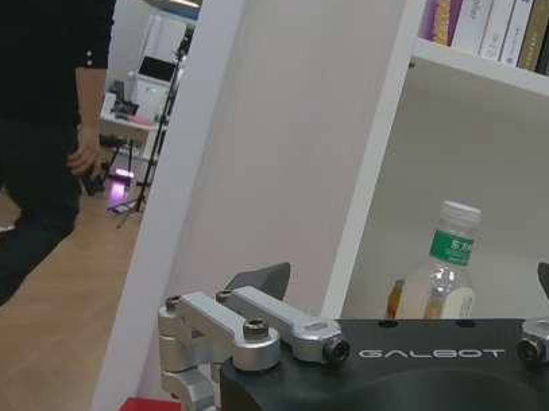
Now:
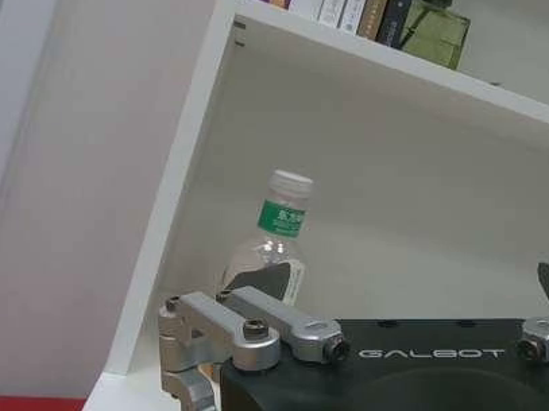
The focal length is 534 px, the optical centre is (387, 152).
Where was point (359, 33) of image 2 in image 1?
[519, 64]
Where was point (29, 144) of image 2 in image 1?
[208, 178]
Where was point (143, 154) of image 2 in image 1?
[304, 184]
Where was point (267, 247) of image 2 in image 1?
[439, 275]
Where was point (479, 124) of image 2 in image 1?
out of view
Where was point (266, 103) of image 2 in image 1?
[415, 133]
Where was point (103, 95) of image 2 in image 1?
[269, 131]
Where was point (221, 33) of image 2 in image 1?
[399, 74]
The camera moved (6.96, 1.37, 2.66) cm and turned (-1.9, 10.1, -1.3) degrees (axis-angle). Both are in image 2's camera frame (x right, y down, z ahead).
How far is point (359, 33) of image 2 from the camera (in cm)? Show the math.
Match in image 1: (519, 64)
Lens distortion: small
Without the rotation = (519, 64) rotated by (1.9, -10.1, 1.3) degrees = (425, 50)
Disparity in x = 425 − 359 = 66 px
Pixels from centre = 425 − 387 = 38 px
Depth = (focal length × move right − pixels from centre × move ahead) / disparity = (534 × 6.96 − 38 × 2.66) / 66 = (3716.64 − 101.08) / 66 = 3615.56 / 66 = 54.8 cm
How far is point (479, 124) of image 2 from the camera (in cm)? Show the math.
Match in image 1: out of view, so can't triangulate
Depth by eye ≈ 73.3 cm
